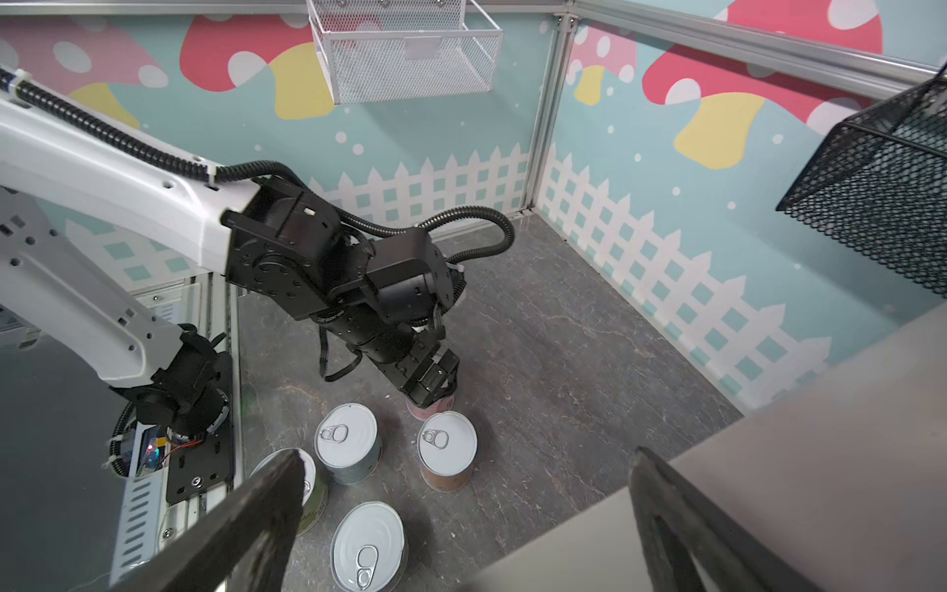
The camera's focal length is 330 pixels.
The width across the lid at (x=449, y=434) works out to 0.07 meters.
